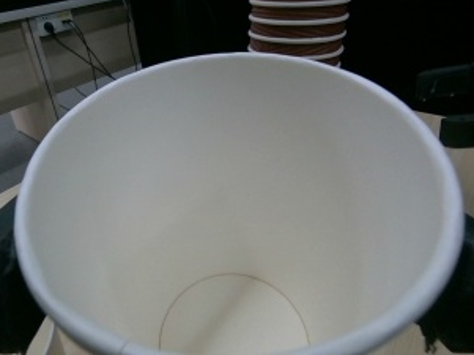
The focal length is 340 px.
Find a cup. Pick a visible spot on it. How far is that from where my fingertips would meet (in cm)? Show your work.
Where the fingertips would meet: at (219, 188), depth ≈ 11.4 cm
Cup: at (235, 198), depth ≈ 13.9 cm
Forward = object depth - fingertip depth = 13.9 - 11.4 = 2.5 cm
Right of the fingertips ≈ 0.9 cm
Down from the fingertips ≈ 0.5 cm
Distance = sqrt(forward^2 + right^2 + down^2) = sqrt(2.5^2 + 0.9^2 + 0.5^2) = 2.7 cm
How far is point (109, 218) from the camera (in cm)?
10.3
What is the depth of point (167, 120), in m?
0.12
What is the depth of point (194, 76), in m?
0.11
